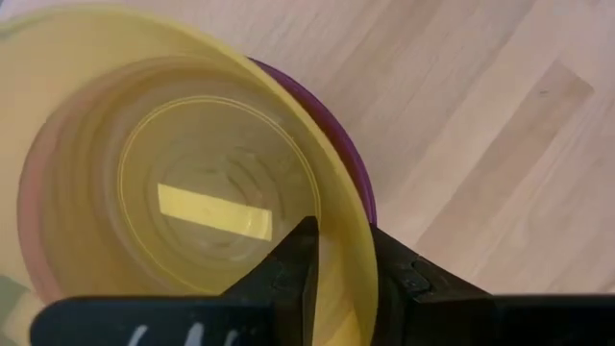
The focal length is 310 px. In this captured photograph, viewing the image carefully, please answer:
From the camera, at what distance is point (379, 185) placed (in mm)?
298

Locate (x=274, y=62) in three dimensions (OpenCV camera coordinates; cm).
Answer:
(-3.2, -10.3, 28.1)

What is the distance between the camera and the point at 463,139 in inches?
11.48

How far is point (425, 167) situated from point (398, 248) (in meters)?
0.24

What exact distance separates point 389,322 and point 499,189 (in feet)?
0.92

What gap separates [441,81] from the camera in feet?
0.93

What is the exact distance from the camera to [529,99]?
28.6 cm

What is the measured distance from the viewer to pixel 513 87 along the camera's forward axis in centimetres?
28.4

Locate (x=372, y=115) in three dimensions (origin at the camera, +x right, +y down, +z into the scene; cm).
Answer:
(5.8, -5.6, 28.8)

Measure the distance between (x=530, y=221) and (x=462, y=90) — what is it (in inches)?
5.77

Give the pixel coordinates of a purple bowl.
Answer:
(357,183)

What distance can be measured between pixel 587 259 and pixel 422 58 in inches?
10.29

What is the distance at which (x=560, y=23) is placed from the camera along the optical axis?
10.85 inches

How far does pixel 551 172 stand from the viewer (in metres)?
0.30

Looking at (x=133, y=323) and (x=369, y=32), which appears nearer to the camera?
(x=133, y=323)

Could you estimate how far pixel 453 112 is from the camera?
0.945ft

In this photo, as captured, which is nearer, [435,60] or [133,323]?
[133,323]
